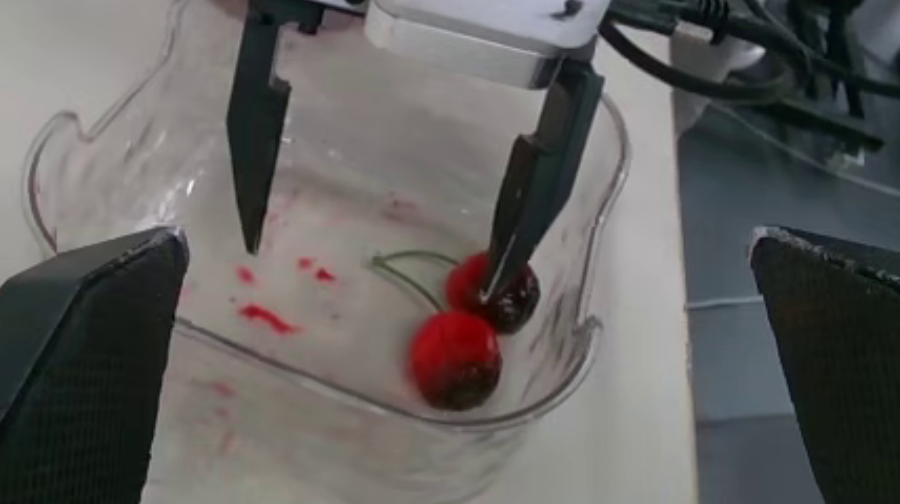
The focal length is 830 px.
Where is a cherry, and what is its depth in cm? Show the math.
Position in the image: (512, 307)
Edges: (454, 268), (535, 310)
Size in pixels = sqrt((535 - 454)**2 + (310 - 268)**2) = 91 px
Real size ~ 3.0 cm
Distance from the camera = focal length * real size / size in pixels = 830 * 3.0 / 91 = 27.4 cm
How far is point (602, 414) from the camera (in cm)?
26.0
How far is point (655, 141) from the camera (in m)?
0.364
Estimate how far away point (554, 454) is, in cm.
24.6
